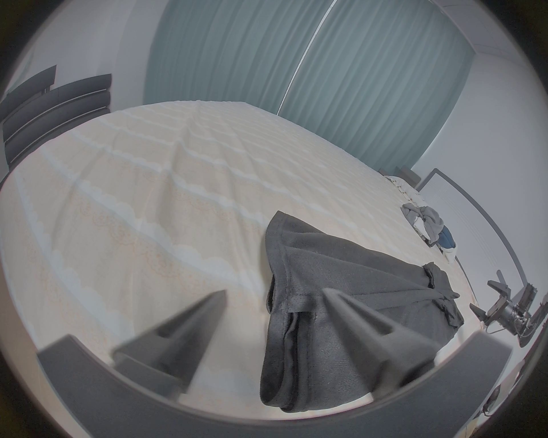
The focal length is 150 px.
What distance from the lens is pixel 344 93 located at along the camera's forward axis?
1018 millimetres

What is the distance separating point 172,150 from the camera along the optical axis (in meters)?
0.19

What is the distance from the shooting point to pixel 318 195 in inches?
10.74

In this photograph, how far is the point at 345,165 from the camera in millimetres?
619

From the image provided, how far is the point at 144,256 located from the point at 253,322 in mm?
97

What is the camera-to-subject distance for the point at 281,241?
0.14 m

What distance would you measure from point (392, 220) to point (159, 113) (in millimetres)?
755

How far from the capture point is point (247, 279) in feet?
0.38

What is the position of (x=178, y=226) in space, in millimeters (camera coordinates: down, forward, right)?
(7, 120, -86)

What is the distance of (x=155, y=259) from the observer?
0.09 metres

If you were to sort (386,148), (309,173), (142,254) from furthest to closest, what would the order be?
1. (386,148)
2. (309,173)
3. (142,254)

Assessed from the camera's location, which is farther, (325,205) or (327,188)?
(327,188)

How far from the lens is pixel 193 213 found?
0.451 ft

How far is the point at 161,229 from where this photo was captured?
0.11m

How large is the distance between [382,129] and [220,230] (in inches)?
72.21

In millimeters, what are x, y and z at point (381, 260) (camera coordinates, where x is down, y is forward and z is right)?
(64, 192, 166)

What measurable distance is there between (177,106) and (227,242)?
0.57 metres

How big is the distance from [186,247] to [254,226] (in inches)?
2.86

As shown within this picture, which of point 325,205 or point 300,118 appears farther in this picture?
point 300,118

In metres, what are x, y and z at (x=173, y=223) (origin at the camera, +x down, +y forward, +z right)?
(0.004, 0.119, -0.090)

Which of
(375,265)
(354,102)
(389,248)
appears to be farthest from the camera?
(354,102)

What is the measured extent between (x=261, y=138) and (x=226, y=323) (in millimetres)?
425
